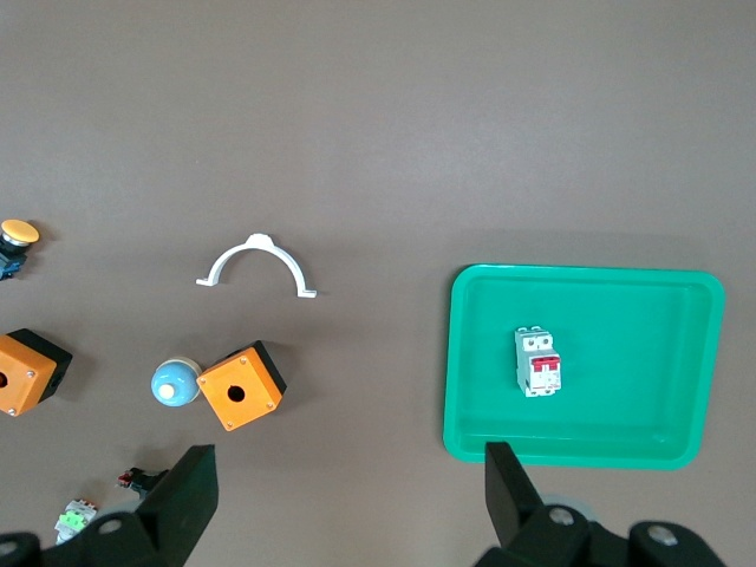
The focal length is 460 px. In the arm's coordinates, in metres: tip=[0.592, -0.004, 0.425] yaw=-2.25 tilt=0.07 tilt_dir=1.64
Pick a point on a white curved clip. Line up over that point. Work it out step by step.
White curved clip: at (258, 241)
Where the gripper would land: (386, 277)
Error right in the image ≈ -0.157 m
Error up in the image ≈ 0.049 m
Image right, in the arm's axes = (cos(yaw), sin(yaw)) = (cos(-2.25), sin(-2.25)) = (-0.628, -0.778)
Image up, in the arm's axes = (-sin(yaw), cos(yaw)) = (0.778, -0.628)
Move = error right * image right + error up * image up = -0.157 * (-0.628, -0.778) + 0.049 * (0.778, -0.628) = (0.137, 0.091) m
New position = tip + move = (0.592, -0.004) + (0.137, 0.091) = (0.729, 0.087) m
Distance to move = sqrt(0.137^2 + 0.091^2) = 0.164 m
Lined up before the move (within 0.02 m)? 0.164 >= 0.02, so no
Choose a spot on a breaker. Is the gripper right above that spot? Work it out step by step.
Breaker: at (539, 363)
Where the gripper would land: (386, 277)
Error right in the image ≈ 0.180 m
Error up in the image ≈ -0.094 m
Image right, in the arm's axes = (cos(yaw), sin(yaw)) = (cos(-2.25), sin(-2.25)) = (-0.628, -0.778)
Image up, in the arm's axes = (-sin(yaw), cos(yaw)) = (0.778, -0.628)
Move = error right * image right + error up * image up = 0.180 * (-0.628, -0.778) + (-0.094) * (0.778, -0.628) = (-0.186, -0.081) m
New position = tip + move = (0.592, -0.004) + (-0.186, -0.081) = (0.406, -0.085) m
Distance to move = sqrt((-0.186)^2 + (-0.081)^2) = 0.203 m
Lined up (within 0.02 m)? 0.203 >= 0.02, so no
